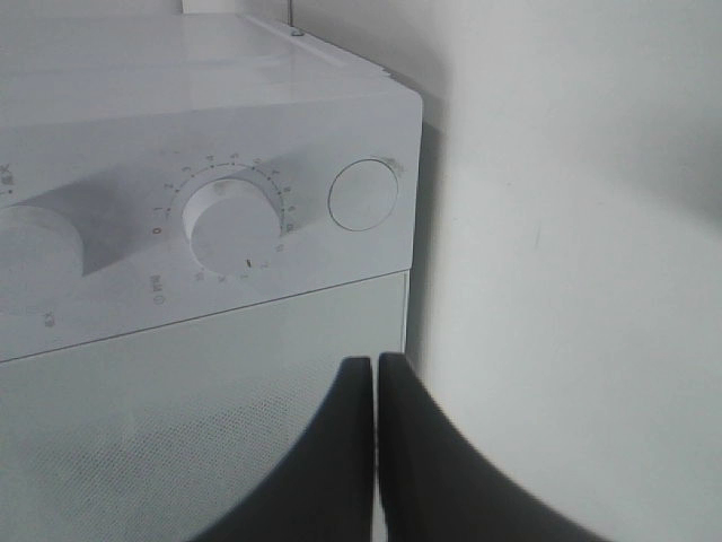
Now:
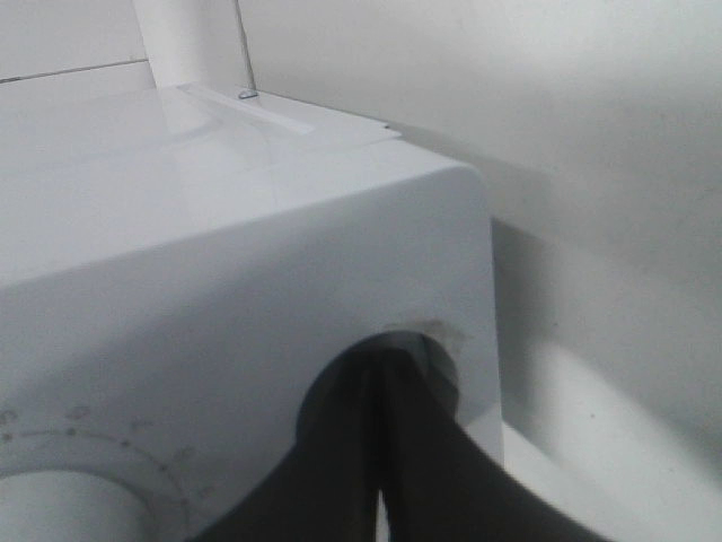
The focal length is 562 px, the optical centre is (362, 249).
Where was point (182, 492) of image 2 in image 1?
[283, 205]
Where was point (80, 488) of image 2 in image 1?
[255, 188]
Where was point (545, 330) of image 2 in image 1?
[442, 180]
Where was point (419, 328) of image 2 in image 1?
[384, 160]
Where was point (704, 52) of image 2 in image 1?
[501, 63]
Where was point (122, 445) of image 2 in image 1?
[268, 178]
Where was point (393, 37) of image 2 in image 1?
[393, 20]
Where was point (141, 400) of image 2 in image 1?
[278, 162]
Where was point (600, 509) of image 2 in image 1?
[452, 265]
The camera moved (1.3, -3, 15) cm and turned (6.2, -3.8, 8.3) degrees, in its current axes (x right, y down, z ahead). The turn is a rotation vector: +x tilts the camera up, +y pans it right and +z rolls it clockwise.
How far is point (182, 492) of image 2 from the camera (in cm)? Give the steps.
Same point in image 1: (283, 205)
Lens distortion: small
With the camera's turn undone = (283, 205) rotated by (-6.2, 3.8, -8.3) degrees = (320, 275)
Shift in y = 275 − 492 = -217 px
Pixels from centre = 275 − 249 = 26 px
Depth = (focal length × move down − pixels from centre × move ahead) / shift = (562 × (-3) − 26 × 15) / (-217) = (-1686 − 390) / (-217) = -2076 / (-217) = 9.6 cm
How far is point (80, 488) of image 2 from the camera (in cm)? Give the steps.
Same point in image 1: (255, 188)
Lens distortion: small
With the camera's turn undone = (255, 188) rotated by (-6.2, 3.8, -8.3) degrees = (290, 262)
Shift in y = 262 − 488 = -226 px
Pixels from centre = 262 − 249 = 13 px
Depth = (focal length × move down − pixels from centre × move ahead) / shift = (562 × (-3) − 13 × 15) / (-226) = (-1686 − 195) / (-226) = -1881 / (-226) = 8.3 cm
